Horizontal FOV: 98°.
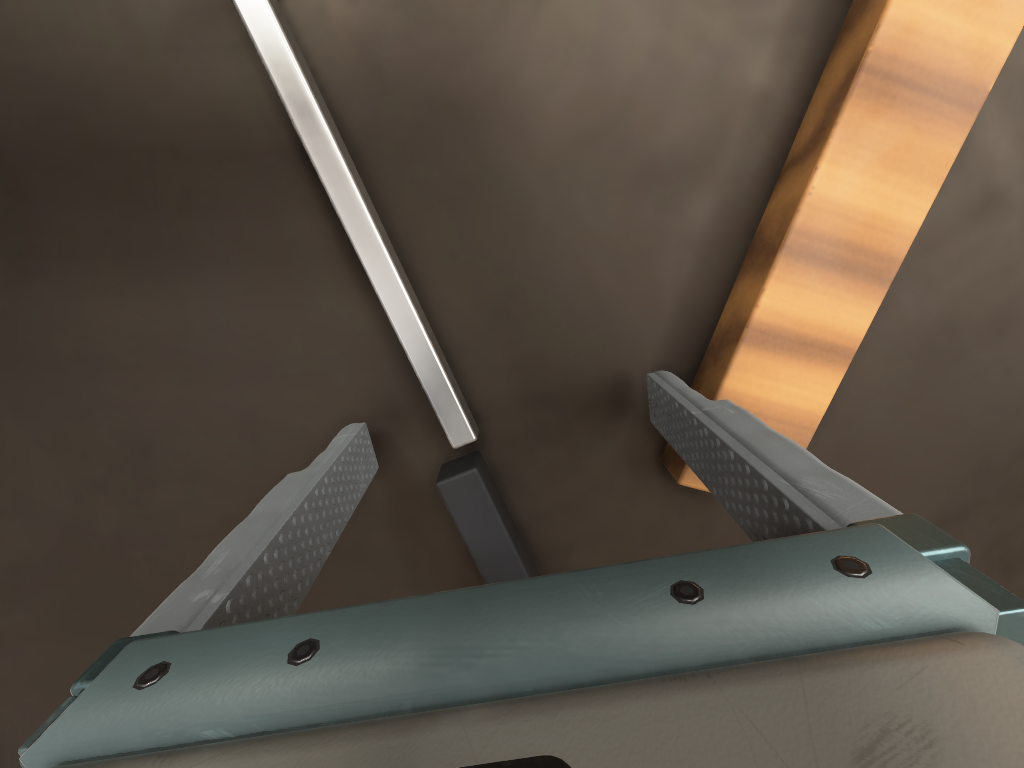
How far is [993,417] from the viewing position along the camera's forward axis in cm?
22.6

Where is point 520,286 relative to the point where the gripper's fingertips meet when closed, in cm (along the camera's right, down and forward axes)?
(0.5, -6.2, -0.3)

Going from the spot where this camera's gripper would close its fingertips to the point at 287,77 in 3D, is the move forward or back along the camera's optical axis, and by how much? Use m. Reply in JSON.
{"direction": "back", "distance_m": 0.041}

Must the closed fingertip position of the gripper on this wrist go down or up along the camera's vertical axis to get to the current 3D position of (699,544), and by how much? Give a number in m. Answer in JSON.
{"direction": "down", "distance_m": 0.070}

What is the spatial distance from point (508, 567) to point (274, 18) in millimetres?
245

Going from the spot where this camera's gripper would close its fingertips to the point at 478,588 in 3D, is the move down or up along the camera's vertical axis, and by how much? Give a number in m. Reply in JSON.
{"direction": "down", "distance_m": 0.017}

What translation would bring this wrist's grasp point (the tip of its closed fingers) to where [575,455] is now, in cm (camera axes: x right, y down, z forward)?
(3.4, 1.9, 2.1)

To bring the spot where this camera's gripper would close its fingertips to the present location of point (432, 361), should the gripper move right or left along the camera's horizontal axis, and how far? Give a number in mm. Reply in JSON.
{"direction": "left", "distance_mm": 33}

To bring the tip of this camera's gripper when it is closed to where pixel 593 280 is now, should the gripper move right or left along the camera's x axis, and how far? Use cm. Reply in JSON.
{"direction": "right", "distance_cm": 3.8}

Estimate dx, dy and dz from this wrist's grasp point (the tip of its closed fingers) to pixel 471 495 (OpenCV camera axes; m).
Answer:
(-0.018, 0.035, 0.002)

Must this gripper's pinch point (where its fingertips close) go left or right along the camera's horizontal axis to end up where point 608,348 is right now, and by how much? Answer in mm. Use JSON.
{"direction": "right", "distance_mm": 47}

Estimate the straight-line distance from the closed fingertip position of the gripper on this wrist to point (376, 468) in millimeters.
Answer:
65

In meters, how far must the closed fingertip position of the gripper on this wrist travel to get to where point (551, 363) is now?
0.035

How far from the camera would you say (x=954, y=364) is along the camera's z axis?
8.57 inches

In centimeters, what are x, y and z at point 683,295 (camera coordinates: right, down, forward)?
(7.9, -4.1, 20.6)

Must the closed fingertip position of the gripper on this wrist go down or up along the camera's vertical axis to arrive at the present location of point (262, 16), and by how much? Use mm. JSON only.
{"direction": "up", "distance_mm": 150}

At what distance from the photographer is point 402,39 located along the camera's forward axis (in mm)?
177

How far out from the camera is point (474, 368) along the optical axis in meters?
0.215
